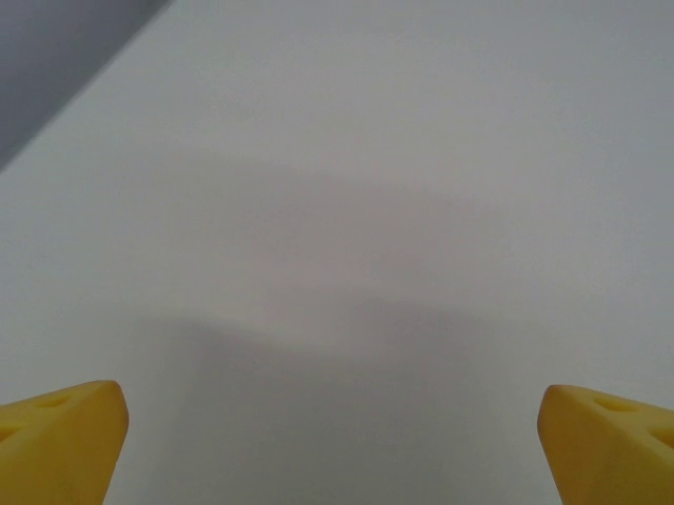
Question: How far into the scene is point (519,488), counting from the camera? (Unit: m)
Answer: 0.140 m.

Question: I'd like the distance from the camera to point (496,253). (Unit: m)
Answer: 0.195 m.

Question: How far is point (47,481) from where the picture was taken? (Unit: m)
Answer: 0.070 m.

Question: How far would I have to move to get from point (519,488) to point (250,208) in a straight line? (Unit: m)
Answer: 0.165 m.

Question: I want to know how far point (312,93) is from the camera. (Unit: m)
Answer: 0.267 m.

